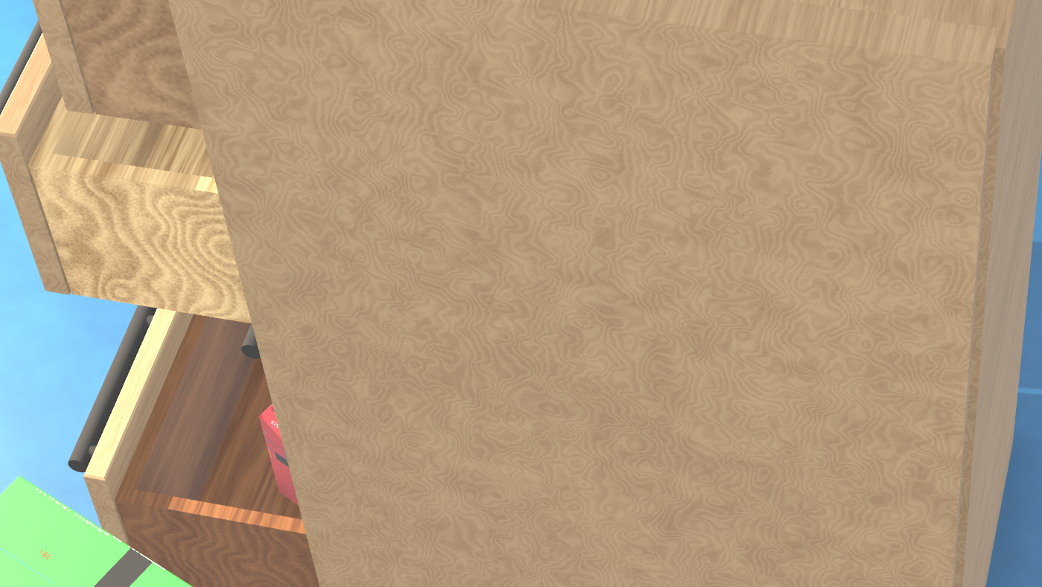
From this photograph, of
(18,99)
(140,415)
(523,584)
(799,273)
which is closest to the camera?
(799,273)

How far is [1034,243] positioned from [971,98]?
0.643m

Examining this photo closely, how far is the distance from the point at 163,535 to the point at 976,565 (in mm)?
415

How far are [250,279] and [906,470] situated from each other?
28.8 cm

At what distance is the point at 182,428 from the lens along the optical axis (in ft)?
4.736

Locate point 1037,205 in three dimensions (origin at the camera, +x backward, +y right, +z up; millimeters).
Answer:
(-1595, 304, 51)

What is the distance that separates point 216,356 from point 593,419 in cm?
37.1

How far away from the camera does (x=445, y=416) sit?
1193mm

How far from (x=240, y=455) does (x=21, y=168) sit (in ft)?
1.180

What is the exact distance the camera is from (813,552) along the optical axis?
120.0 centimetres

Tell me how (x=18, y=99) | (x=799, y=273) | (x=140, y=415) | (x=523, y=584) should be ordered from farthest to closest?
(x=140, y=415) → (x=523, y=584) → (x=18, y=99) → (x=799, y=273)

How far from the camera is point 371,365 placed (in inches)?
46.35

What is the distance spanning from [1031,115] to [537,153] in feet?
0.836

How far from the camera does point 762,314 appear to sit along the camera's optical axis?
3.536ft

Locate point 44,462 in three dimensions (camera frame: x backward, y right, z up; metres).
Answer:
(-1.537, -0.270, -0.096)

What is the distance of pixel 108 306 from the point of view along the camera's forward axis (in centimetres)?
160.6

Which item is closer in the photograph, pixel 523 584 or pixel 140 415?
pixel 523 584

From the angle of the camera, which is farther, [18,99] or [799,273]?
[18,99]

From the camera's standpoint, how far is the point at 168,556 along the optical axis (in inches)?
55.73

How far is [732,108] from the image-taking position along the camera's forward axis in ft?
3.241

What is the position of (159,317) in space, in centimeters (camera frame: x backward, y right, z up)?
(-143.0, -19.1, -1.3)

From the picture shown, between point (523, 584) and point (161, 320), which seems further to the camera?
point (161, 320)

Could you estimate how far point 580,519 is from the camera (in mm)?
1229
